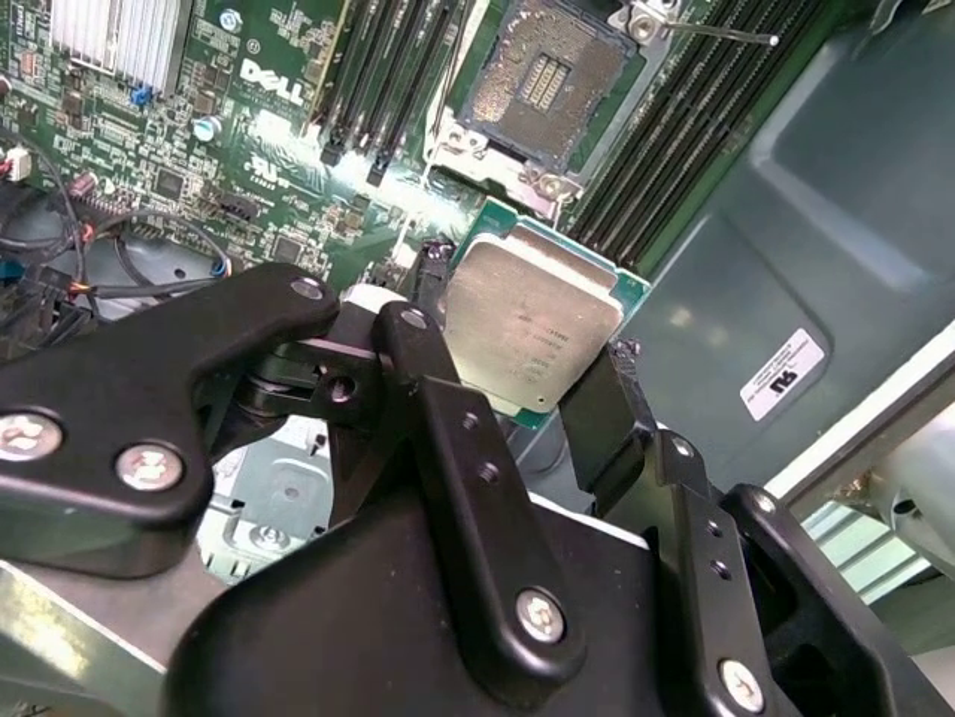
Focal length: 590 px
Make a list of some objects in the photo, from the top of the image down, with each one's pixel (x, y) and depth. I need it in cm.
1. silver metal heatsink: [142, 42]; 22.8 cm
2. green computer motherboard: [333, 139]; 24.9 cm

